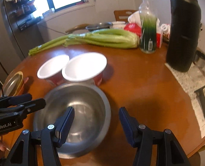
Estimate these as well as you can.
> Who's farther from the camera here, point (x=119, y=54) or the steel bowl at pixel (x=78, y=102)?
point (x=119, y=54)
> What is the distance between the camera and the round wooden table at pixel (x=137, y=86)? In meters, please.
0.21 meters
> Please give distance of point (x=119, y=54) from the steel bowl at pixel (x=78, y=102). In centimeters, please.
23 centimeters
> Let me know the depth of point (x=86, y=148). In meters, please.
0.10 meters
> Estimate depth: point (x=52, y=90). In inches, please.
7 inches
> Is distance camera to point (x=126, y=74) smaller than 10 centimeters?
no
